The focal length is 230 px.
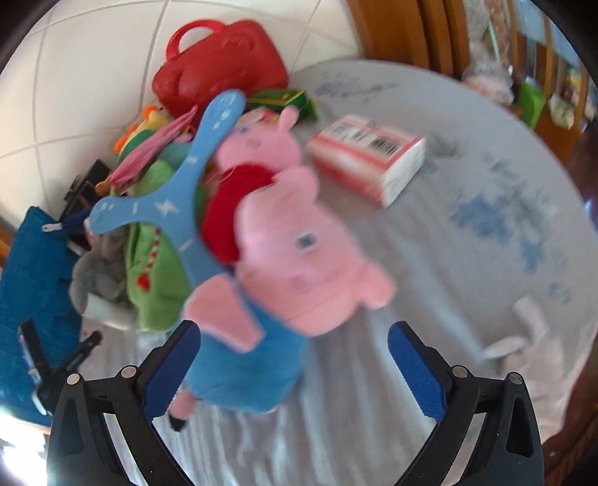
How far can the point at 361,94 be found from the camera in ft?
1.176

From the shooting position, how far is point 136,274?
0.235 m

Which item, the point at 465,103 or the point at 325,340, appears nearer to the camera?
the point at 325,340

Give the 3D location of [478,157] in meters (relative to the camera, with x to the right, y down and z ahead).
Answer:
(0.242, -0.129, 0.211)

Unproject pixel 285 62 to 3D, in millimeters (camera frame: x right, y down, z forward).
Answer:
(-27, -583, 519)

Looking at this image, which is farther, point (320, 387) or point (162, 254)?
point (162, 254)

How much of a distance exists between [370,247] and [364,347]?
0.098 meters

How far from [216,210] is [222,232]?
0.074ft

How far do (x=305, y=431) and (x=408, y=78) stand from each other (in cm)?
61.3

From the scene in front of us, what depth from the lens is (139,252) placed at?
0.790ft

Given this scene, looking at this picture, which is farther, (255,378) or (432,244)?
(432,244)

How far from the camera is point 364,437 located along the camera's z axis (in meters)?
0.145

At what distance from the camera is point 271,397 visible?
158 mm

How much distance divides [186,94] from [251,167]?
14.67 inches

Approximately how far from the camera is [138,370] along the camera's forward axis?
2.43 inches

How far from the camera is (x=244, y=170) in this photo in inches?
8.24

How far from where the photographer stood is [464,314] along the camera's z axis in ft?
0.519
